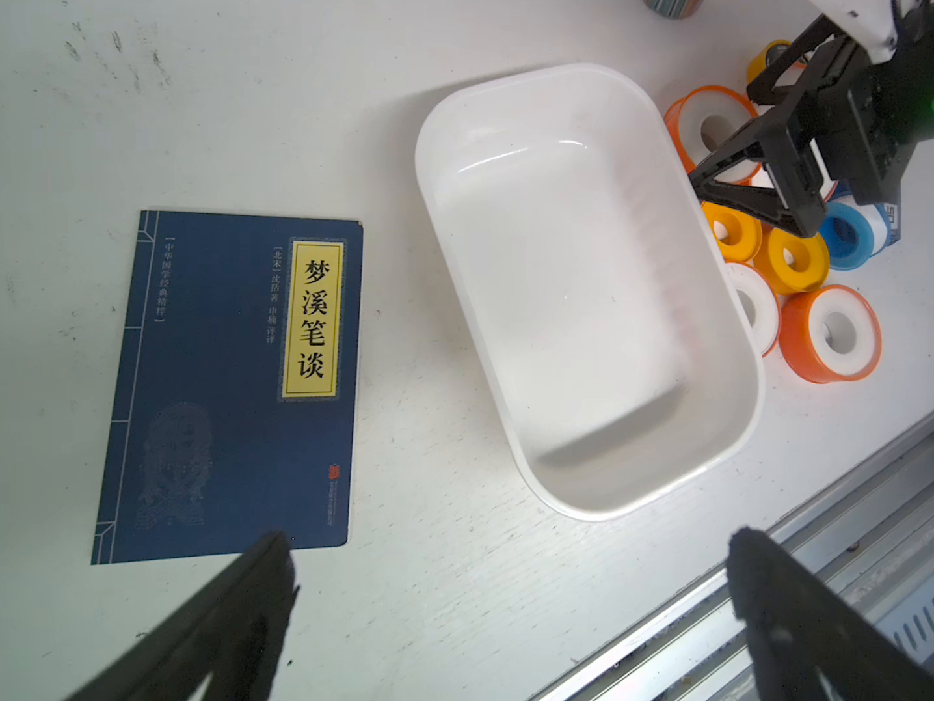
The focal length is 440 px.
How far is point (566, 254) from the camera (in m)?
0.32
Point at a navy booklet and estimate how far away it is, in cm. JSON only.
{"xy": [229, 448], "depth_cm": 24.8}
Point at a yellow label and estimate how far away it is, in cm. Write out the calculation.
Location: (311, 347)
Endpoints: (309, 397), (316, 241)
Size in pixels = √((316 − 309)² + (397 − 241)²) = 156 px
True size ≈ 9.1 cm
Depth = focal length × true size / size in pixels = 440 × 9.1 / 156 = 25.7 cm
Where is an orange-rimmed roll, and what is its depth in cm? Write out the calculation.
Location: (832, 334)
Endpoints: (826, 286), (833, 381)
Size in pixels = √((833 − 826)² + (381 − 286)²) = 95 px
True size ≈ 6.8 cm
Depth = focal length × true size / size in pixels = 440 × 6.8 / 95 = 31.5 cm
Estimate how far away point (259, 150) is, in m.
0.29
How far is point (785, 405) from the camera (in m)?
0.34
